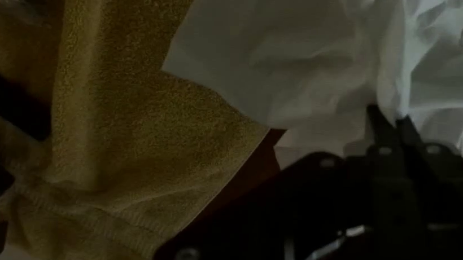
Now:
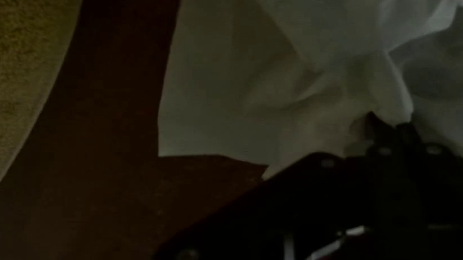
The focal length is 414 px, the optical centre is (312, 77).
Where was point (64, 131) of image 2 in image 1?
[241, 187]
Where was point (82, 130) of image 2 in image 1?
[253, 186]
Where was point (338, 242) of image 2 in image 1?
on the gripper
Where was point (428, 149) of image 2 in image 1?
on the gripper
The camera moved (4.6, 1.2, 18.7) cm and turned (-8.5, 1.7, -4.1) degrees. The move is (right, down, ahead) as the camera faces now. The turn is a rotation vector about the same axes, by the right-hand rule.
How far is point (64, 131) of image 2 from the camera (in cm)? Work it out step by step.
Match in image 1: (241, 187)
Lens distortion: small
With the camera's turn undone = (241, 187) rotated by (8.5, -1.7, 4.1) degrees = (225, 118)
Parallax in x = 225 − 64 = 161 px
Pixels from centre = 225 − 312 = -87 px
Depth = (focal length × move right − pixels from centre × move ahead) ÷ parallax = (414 × 4.6 − (-87) × 18.7) ÷ 161 = (1904.4 − (-1626.9)) ÷ 161 = 3531.3 ÷ 161 = 21.9 cm
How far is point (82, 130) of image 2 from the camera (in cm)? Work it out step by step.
Match in image 1: (253, 186)
Lens distortion: small
With the camera's turn undone = (253, 186) rotated by (8.5, -1.7, 4.1) degrees = (237, 118)
Parallax in x = 237 − 82 = 155 px
Pixels from centre = 237 − 312 = -75 px
Depth = (focal length × move right − pixels from centre × move ahead) ÷ parallax = (414 × 4.6 − (-75) × 18.7) ÷ 155 = (1904.4 − (-1402.5)) ÷ 155 = 3306.9 ÷ 155 = 21.3 cm
